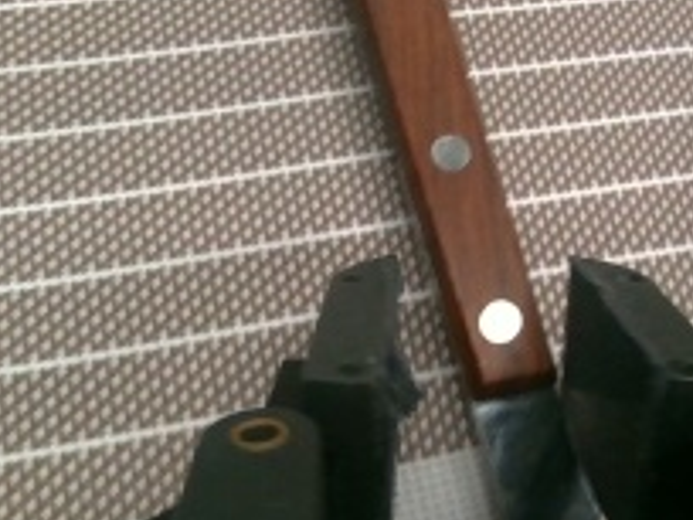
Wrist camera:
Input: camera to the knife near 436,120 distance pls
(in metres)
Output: Close to 0.105 metres.
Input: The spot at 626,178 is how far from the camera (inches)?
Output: Roughly 4.9 inches from the viewpoint.
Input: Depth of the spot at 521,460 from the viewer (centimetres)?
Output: The camera is 9.1 centimetres from the spot at 521,460.
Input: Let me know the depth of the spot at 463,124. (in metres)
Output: Approximately 0.105 metres.
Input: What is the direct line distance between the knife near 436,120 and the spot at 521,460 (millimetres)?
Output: About 48 millimetres apart.
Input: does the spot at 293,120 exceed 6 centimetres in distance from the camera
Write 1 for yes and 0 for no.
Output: 1
